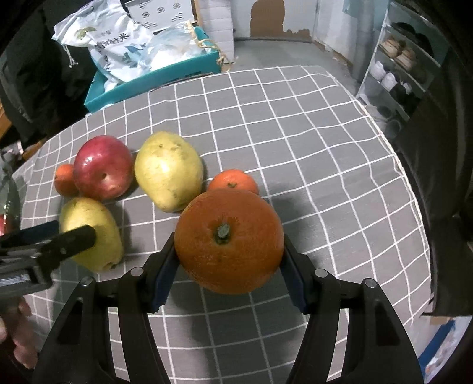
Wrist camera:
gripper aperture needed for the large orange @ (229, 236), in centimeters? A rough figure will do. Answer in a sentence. The real width of the large orange @ (229, 236) is roughly 6 cm.
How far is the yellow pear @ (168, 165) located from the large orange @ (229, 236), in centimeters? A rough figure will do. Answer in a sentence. From the yellow pear @ (168, 165) to the large orange @ (229, 236) it is 9 cm.
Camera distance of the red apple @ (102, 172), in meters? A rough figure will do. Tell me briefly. The red apple @ (102, 172) sits 0.15 m from the camera.
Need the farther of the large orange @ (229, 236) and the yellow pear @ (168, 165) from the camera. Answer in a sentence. Between the yellow pear @ (168, 165) and the large orange @ (229, 236), the one that lies farther from the camera is the yellow pear.
